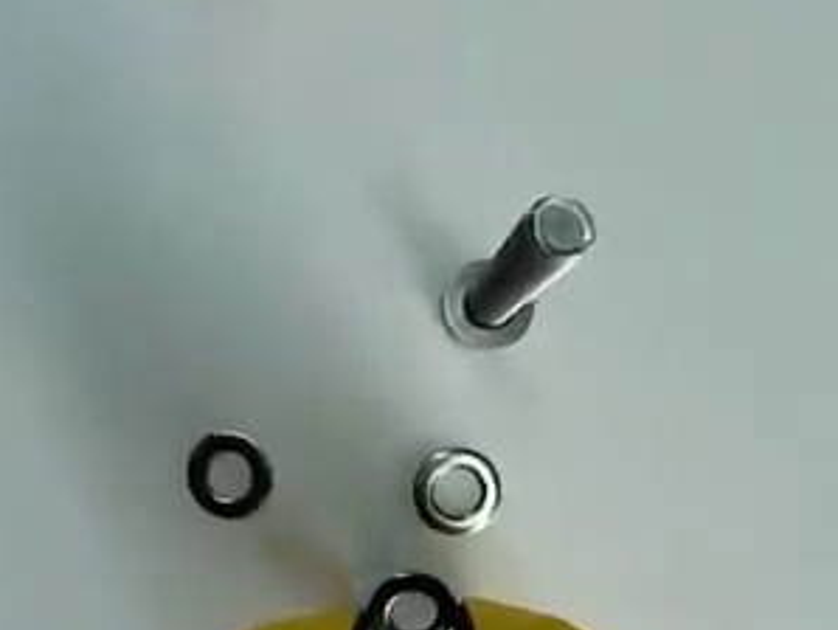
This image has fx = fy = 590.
required jaw opening for the washer at (x=456, y=462)	2.0 cm
the washer at (x=456, y=462) range from camera	13.3 cm
